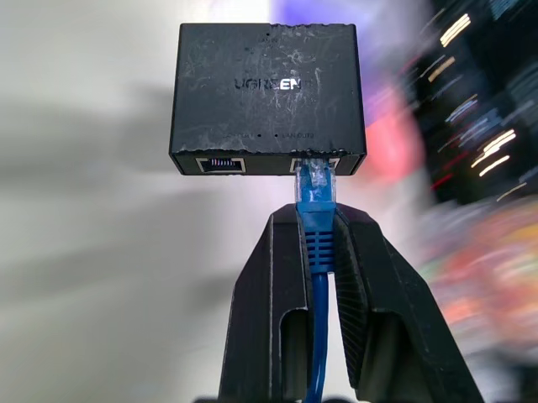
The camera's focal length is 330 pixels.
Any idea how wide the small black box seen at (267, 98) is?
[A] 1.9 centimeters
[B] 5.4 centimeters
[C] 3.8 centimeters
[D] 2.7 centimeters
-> B
